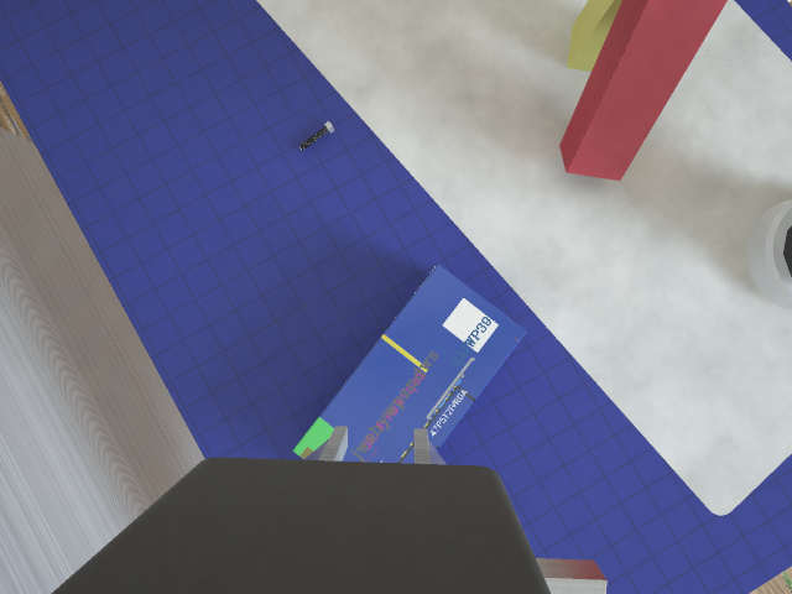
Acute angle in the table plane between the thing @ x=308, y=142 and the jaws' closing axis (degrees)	39
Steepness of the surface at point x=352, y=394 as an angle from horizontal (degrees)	0
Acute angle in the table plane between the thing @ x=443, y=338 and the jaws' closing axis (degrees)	53
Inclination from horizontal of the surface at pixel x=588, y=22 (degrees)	90
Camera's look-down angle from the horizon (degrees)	86
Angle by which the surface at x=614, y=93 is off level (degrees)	54
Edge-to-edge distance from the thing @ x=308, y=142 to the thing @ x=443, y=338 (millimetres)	131
